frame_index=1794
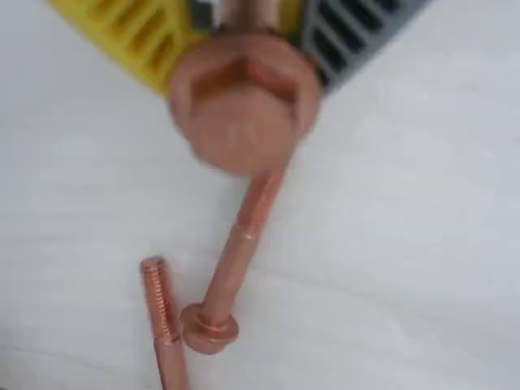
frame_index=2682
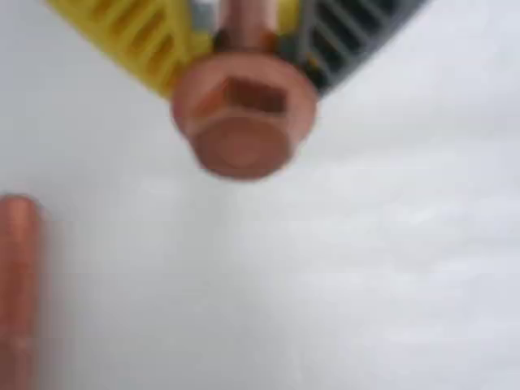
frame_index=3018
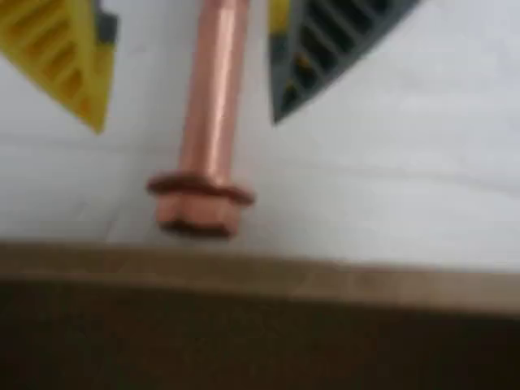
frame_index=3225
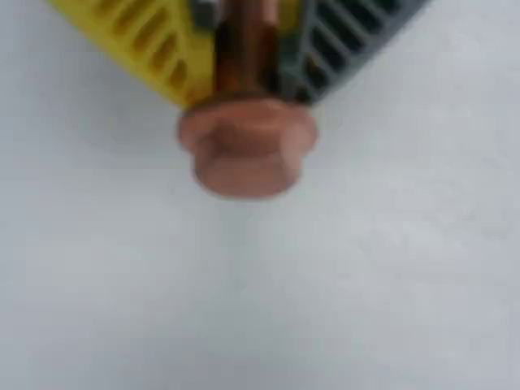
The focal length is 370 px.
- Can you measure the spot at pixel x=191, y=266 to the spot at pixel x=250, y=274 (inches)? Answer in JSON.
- {"answer_in": 1.1}
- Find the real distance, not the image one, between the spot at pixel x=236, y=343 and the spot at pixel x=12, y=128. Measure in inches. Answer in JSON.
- {"answer_in": 6.2}
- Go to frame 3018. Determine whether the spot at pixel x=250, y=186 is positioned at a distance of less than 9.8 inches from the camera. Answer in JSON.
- {"answer": true}
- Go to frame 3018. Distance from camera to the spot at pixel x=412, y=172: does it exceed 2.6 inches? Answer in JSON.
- {"answer": true}
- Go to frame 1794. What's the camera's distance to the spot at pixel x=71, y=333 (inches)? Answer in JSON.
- {"answer_in": 7.3}
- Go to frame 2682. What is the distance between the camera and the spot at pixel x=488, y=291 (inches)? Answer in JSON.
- {"answer_in": 6.9}
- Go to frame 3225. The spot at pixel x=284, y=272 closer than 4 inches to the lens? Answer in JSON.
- {"answer": false}
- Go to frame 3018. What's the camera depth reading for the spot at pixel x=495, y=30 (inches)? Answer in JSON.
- {"answer_in": 5.7}
